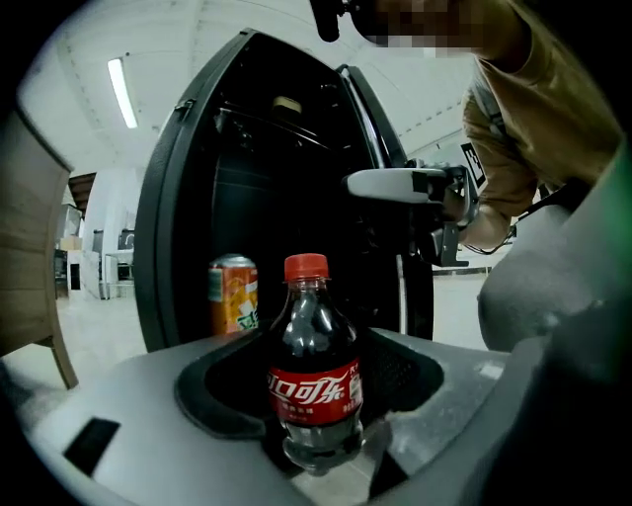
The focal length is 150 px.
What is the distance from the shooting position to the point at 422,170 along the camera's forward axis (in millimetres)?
106

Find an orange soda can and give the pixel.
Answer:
(232,295)

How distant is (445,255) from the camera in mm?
129

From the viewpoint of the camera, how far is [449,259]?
5.12 inches

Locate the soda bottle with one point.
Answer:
(314, 375)
